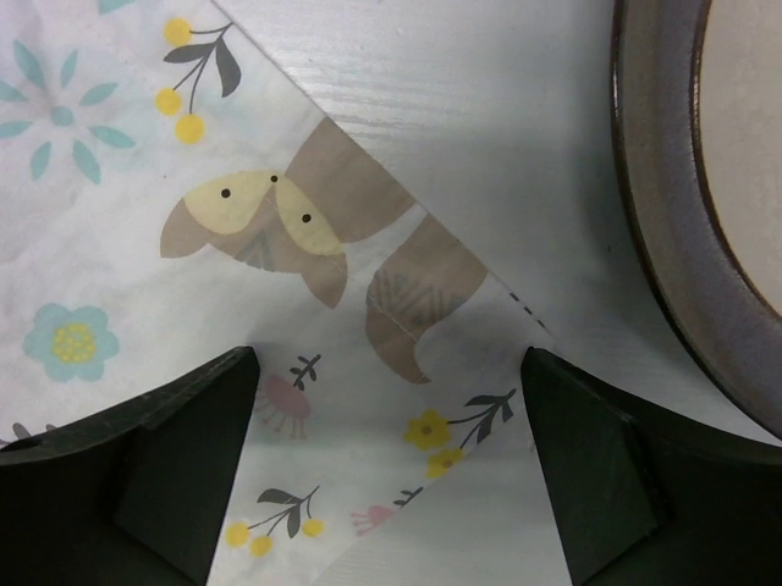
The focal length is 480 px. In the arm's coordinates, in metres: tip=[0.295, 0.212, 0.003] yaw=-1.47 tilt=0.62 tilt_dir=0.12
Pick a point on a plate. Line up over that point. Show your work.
Plate: at (697, 79)
Where the gripper would land: (386, 357)
Error right in the picture ≈ 0.074 m
Error up in the picture ≈ 0.076 m
Picture right, in the arm's axes = (cos(yaw), sin(yaw)) = (cos(-1.47), sin(-1.47)) = (0.101, -0.995)
Picture up, in the arm's axes = (-sin(yaw), cos(yaw)) = (0.995, 0.101)
Move = error right · picture right + error up · picture up = 0.074 · (0.101, -0.995) + 0.076 · (0.995, 0.101) = (0.083, -0.066) m
Goal = tip + move = (0.295, 0.212) + (0.083, -0.066) = (0.378, 0.146) m
Length of the move = √(0.083² + (-0.066)²) = 0.106 m
Lined up before the move (within 0.02 m)? 0.106 ≥ 0.02, so no
